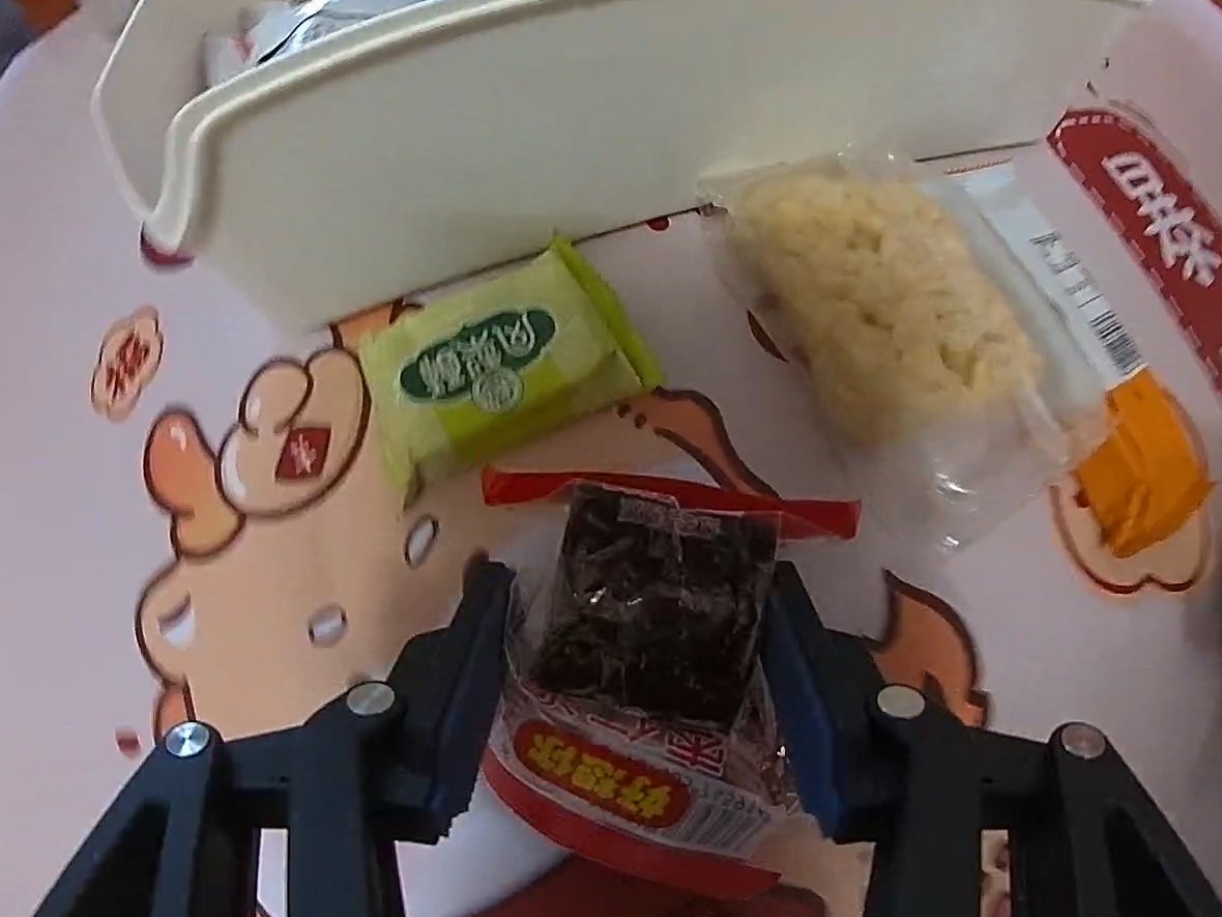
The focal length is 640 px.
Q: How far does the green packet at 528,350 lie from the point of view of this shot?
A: Estimated at 14.5 centimetres.
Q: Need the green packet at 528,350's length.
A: close to 6.4 centimetres
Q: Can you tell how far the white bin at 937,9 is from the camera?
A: The depth is 12.0 centimetres.
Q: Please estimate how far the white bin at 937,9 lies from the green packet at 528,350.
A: Looks like 13.4 centimetres.
